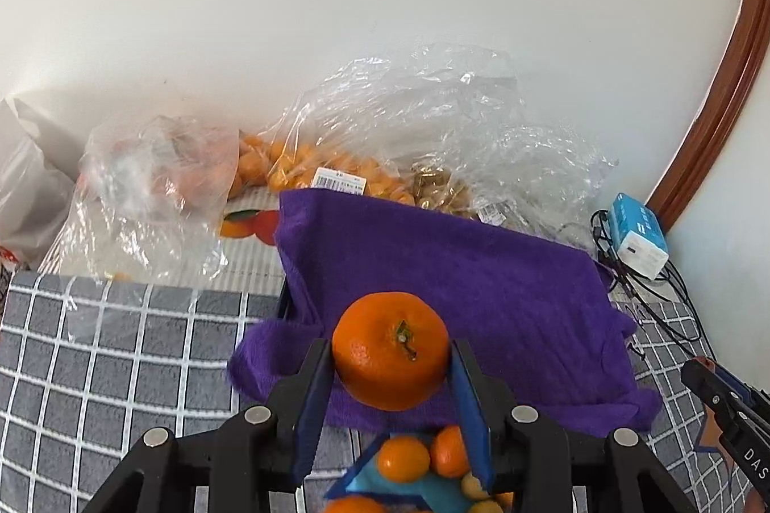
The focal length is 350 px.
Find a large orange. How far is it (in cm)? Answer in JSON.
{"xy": [390, 342], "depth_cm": 10.6}
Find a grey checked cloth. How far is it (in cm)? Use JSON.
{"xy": [144, 337], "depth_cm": 21.7}
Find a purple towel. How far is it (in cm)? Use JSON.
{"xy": [532, 309], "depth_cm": 33.9}
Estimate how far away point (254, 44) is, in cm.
32.9
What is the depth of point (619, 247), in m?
0.455
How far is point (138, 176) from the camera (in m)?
0.258
